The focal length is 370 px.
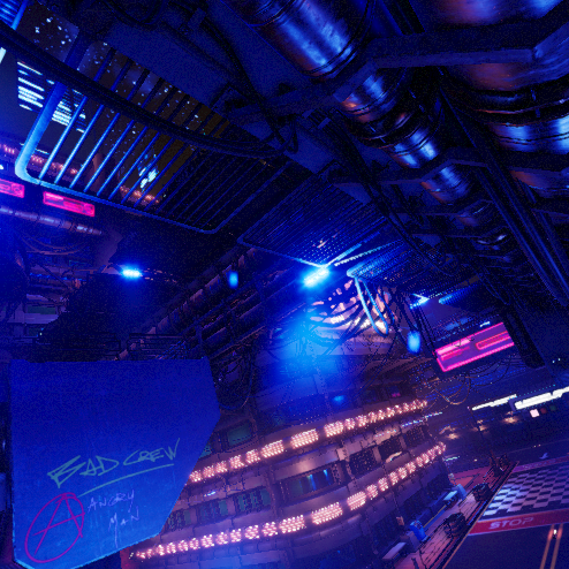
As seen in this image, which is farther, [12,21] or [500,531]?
[500,531]

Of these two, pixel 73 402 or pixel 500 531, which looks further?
pixel 500 531

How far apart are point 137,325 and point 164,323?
247cm

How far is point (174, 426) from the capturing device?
1434 centimetres

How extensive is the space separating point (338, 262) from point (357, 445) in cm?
2177

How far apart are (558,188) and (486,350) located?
39233 millimetres

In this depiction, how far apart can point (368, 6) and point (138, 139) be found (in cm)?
305

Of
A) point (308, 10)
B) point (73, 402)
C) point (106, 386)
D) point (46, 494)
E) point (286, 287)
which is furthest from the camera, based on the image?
point (286, 287)

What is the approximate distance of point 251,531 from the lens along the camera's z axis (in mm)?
24354

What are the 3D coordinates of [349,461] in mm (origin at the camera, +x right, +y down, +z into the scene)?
(4615, 12458, 24872)

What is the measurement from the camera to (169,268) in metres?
20.1

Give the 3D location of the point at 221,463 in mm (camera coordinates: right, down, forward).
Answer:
(-4632, 13503, 27277)

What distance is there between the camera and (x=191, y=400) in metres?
15.4

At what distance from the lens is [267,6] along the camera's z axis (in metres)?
2.67

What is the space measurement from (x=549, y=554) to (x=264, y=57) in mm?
25035

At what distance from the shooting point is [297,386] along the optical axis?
26.2 metres

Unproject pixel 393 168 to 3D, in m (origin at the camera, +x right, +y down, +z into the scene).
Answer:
(1.84, -1.92, 6.18)

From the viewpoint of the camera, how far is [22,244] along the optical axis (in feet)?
71.7

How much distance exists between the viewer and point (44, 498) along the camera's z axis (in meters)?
10.6

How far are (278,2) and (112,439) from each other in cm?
1355

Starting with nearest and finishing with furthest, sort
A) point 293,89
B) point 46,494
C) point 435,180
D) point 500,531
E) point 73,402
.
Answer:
point 293,89, point 435,180, point 46,494, point 73,402, point 500,531

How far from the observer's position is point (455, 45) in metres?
2.53
